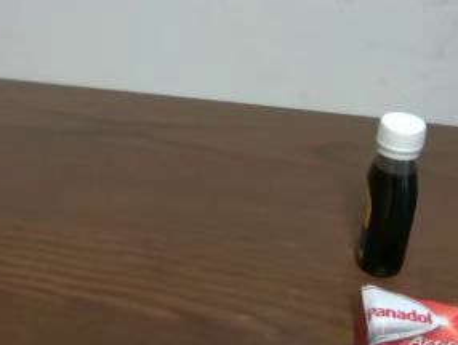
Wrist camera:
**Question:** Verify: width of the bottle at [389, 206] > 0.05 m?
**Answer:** No.

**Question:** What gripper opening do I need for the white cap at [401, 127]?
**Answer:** 0.029 m.

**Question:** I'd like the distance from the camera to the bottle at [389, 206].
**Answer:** 0.339 m.

